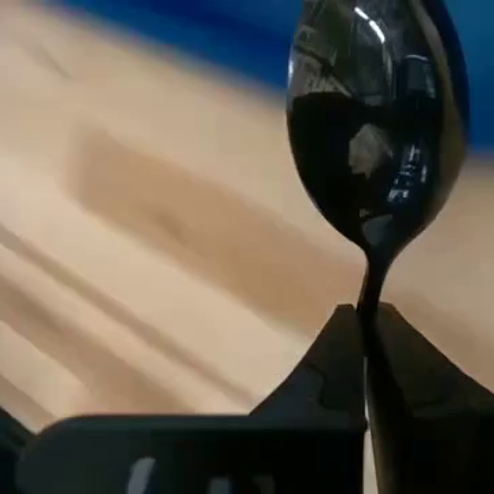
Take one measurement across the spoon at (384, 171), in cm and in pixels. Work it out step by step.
Actual size ≈ 3.2 cm
Opposite edges: (298, 171), (457, 171)
Apparent size = 457 - 298 = 159 px
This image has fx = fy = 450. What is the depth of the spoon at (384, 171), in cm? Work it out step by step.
Depth = focal length × actual size / apparent size = 450 × 3.2 / 159 = 9.1 cm
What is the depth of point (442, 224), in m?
0.150
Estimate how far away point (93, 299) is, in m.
0.219
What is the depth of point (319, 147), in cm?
9.2
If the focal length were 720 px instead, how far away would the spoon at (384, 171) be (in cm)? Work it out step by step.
Depth = focal length × actual size / apparent size = 720 × 3.2 / 159 = 14.5 cm
